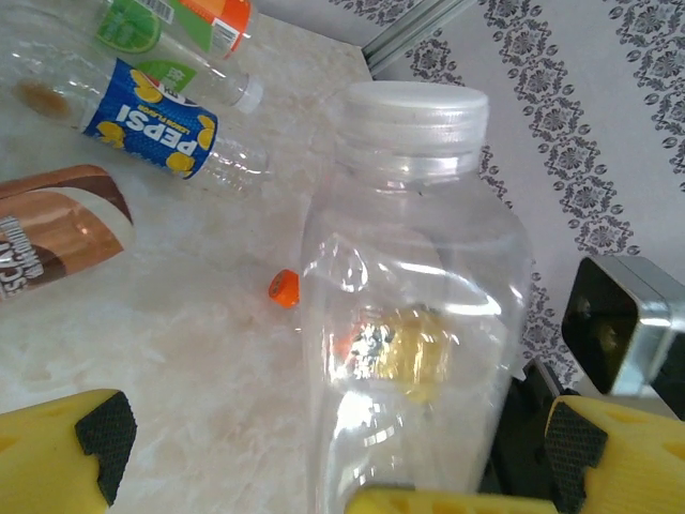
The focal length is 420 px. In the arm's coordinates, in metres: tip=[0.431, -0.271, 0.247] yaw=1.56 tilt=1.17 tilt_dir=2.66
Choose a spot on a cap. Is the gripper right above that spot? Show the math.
Cap: at (416, 107)
Where the gripper would land: (36, 458)
Gap right in the picture: about -0.008 m (as if seen from straight overhead; perspective puts the point's pixel right of the landing spot)
Gap up in the picture: about 0.067 m
Picture right, in the arm's axes = (cos(yaw), sin(yaw)) = (cos(1.56), sin(1.56)) = (0.011, 1.000)
Picture up, in the arm's axes = (-sin(yaw), cos(yaw)) = (-1.000, 0.011)
Move = gap right * picture right + gap up * picture up = -0.008 * (0.011, 1.000) + 0.067 * (-1.000, 0.011) = (-0.067, -0.007) m
Goal = tip + move = (0.431, -0.271) + (-0.067, -0.007) = (0.364, -0.278) m
Length of the move = sqrt((-0.067)^2 + (-0.007)^2) = 0.067 m
Lined up (within 0.02 m)? 0.067 >= 0.02, so no
